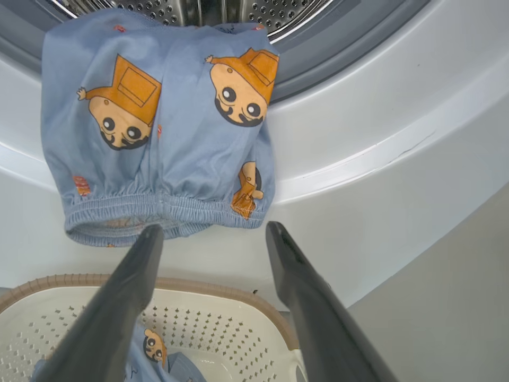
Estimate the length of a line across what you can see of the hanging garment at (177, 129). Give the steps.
True span ~ 14.7 cm
Endpoints: (40, 125), (268, 132)
Apparent span = sqrt((268 - 40)**2 + (132 - 125)**2) = 228 px
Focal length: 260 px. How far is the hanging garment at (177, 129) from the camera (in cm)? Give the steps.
Depth = focal length * true span / apparent span = 260 * 14.7 / 228 = 16.8 cm
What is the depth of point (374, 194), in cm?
21.0
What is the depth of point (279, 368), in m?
0.256
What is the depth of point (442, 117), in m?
0.169
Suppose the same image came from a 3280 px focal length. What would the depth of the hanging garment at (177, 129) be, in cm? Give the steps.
Depth = focal length * true span / apparent span = 3280 * 14.7 / 228 = 211.5 cm
